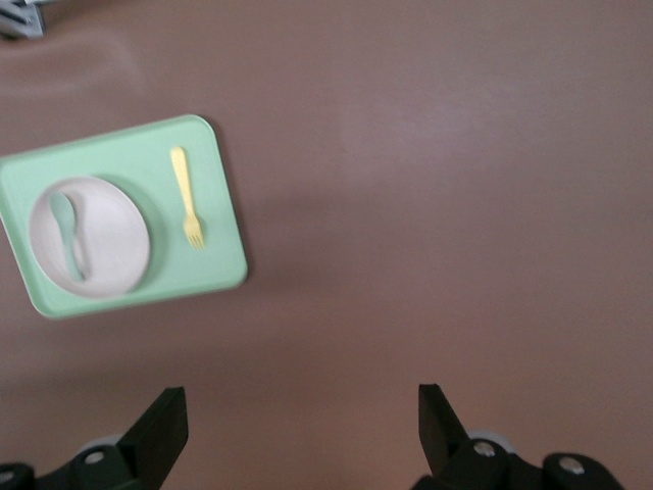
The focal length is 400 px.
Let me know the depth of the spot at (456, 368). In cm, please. 63 cm
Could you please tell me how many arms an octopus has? An octopus has eight arms.
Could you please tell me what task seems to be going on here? It looks as though a robot is setting out or clearing away tableware, though a single photo can't confirm which.
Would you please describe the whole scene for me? A pale green tray rests at an angle on a plain brownish surface, holding a round whitish dish with a greenish spoon in it and a yellow fork beside it. Two black gripper fingers reach in from the bottom edge, and a bit of a metallic object shows in the top left corner. The rest of the surface is empty.
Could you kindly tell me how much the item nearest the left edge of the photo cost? I'm sorry, but I can't tell what it cost from a photo.
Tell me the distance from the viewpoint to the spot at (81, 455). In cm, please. 10 cm
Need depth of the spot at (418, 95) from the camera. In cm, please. 55 cm
